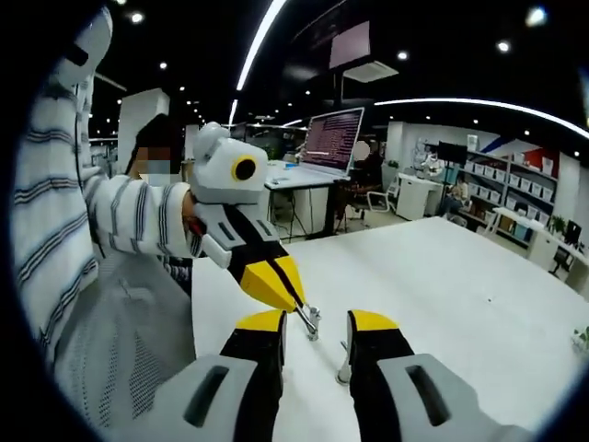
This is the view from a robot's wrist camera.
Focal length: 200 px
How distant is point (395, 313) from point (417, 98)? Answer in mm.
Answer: About 4881 millimetres.
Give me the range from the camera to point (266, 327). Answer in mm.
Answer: About 86 millimetres.
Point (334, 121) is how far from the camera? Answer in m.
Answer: About 0.652 metres.
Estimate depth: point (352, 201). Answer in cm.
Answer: About 232.4 centimetres.
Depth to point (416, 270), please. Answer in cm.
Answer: About 44.6 centimetres.
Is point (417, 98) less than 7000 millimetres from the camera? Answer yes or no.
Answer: Yes.
